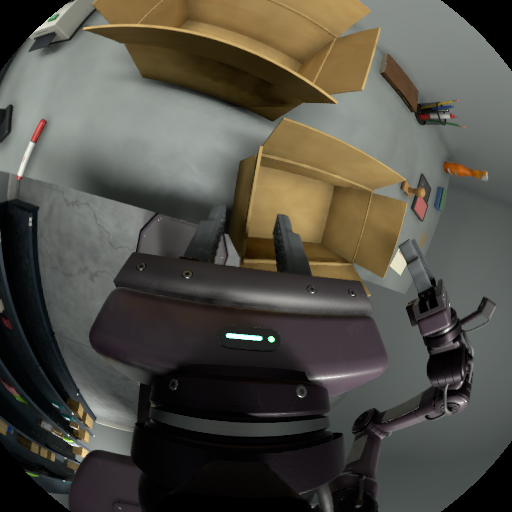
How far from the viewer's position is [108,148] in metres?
0.220

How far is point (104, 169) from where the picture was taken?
0.763 ft

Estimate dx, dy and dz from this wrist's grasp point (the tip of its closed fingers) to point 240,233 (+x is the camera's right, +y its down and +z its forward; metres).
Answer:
(-0.016, 0.000, 0.099)

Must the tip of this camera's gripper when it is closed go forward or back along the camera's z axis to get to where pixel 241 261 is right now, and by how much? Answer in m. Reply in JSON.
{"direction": "forward", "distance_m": 0.020}

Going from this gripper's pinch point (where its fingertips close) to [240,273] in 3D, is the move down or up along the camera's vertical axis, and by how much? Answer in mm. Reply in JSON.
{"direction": "down", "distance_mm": 38}

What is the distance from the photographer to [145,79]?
187 millimetres

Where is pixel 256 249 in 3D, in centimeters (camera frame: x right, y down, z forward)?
(0.1, -1.0, 29.8)

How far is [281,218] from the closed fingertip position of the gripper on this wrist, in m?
0.028

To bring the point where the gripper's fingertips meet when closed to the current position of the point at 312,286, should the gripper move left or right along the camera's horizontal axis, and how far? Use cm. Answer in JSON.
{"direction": "right", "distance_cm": 2.9}

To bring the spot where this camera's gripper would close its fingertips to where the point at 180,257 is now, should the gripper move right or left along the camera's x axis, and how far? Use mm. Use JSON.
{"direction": "left", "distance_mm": 33}

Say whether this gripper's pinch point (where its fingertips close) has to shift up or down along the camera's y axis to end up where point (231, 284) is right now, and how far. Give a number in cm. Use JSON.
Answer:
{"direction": "down", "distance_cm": 4.2}

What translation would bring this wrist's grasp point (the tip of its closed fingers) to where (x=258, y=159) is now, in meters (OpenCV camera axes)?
(0.007, -0.050, -0.014)

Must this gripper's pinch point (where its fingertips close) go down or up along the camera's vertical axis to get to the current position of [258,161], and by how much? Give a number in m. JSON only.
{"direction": "up", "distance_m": 0.049}

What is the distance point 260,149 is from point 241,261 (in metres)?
0.104

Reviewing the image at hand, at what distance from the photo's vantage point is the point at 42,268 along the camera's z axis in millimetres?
861

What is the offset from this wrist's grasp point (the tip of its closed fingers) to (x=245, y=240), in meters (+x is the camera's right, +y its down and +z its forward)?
(-0.005, 0.017, 0.012)

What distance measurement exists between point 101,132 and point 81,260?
1.313 metres

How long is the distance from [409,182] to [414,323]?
0.475m

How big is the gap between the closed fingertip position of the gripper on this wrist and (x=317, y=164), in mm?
135

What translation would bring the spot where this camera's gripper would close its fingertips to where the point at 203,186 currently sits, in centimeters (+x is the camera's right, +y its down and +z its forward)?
(-8.5, -8.7, 14.1)
